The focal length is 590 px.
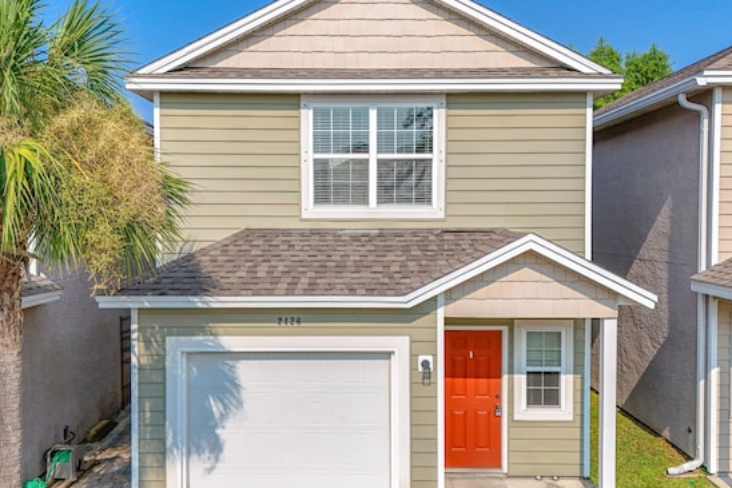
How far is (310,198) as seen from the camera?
9.18 m

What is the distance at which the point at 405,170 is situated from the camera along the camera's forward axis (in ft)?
30.2

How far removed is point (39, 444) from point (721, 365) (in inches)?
406

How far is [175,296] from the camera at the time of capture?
752 centimetres

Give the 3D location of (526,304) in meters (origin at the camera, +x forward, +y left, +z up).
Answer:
(7.60, -2.06, -0.77)

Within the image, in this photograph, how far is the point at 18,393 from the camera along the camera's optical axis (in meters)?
5.50

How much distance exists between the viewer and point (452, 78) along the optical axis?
8883mm

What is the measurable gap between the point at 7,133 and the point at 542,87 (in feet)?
23.3

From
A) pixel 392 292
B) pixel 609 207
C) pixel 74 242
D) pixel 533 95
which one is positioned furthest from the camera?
pixel 609 207

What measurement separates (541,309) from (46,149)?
5.86m

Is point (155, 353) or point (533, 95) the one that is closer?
point (155, 353)

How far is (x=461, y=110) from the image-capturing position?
30.1ft

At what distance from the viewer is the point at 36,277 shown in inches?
339

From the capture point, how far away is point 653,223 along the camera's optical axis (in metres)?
11.0

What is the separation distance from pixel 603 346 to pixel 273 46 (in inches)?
261

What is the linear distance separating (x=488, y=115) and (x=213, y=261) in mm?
4702

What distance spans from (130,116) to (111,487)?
5495 mm

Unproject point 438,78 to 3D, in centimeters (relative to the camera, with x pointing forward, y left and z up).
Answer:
(891, -109, 248)

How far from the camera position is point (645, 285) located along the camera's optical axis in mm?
11360

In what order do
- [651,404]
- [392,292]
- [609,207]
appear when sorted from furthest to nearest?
[609,207], [651,404], [392,292]

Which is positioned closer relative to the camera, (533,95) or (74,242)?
(74,242)

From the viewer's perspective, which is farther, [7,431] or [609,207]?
[609,207]

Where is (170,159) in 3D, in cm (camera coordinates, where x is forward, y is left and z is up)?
(915, 306, 131)
